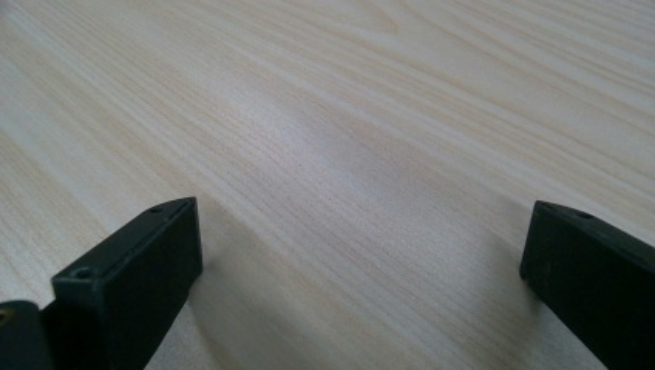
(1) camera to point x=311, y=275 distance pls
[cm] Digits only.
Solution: 9.9
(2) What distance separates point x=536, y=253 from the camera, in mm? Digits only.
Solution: 81
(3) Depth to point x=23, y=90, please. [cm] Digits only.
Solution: 13.2
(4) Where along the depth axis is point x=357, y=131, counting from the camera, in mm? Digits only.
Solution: 121
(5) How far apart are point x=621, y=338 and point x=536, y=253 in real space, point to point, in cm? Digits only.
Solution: 2.4
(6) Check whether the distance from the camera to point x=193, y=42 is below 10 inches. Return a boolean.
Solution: true
